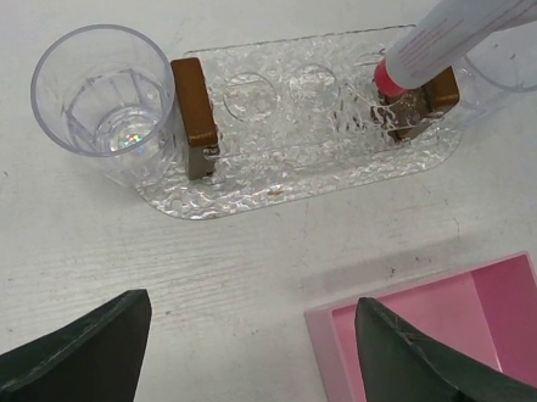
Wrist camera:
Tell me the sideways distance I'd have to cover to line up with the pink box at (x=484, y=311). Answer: From here, 17.9cm right.
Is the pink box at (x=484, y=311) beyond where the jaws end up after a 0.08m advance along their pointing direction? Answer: yes
